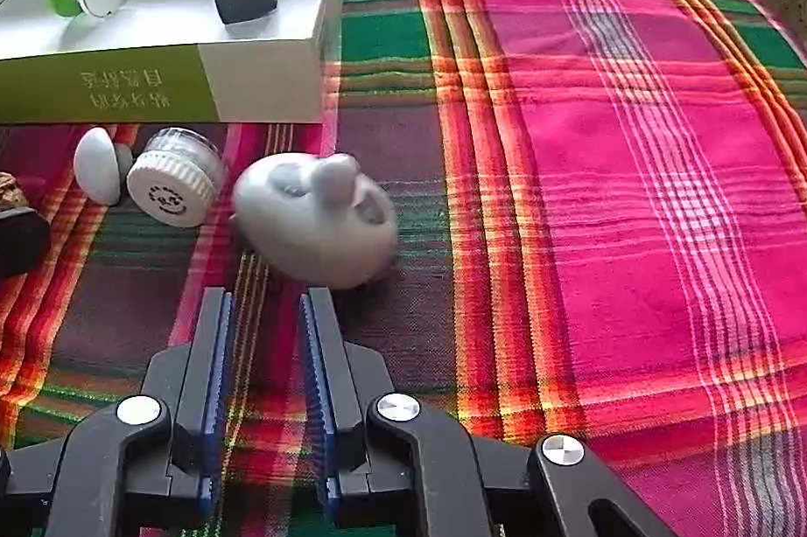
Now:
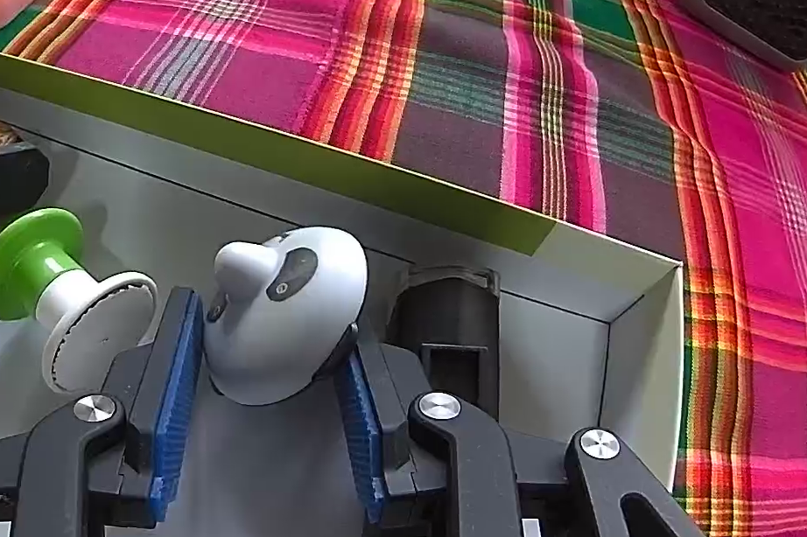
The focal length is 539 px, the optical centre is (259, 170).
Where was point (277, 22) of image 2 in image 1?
out of view
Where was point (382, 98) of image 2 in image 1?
out of view
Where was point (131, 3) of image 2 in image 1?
out of view
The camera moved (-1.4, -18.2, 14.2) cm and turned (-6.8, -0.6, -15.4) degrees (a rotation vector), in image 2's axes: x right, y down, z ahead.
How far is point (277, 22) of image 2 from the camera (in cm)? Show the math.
Same point in image 1: out of view, so can't triangulate
Depth by eye ~ 20.8 cm
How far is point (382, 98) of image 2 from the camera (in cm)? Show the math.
Same point in image 1: out of view, so can't triangulate
Depth by eye ~ 18.2 cm
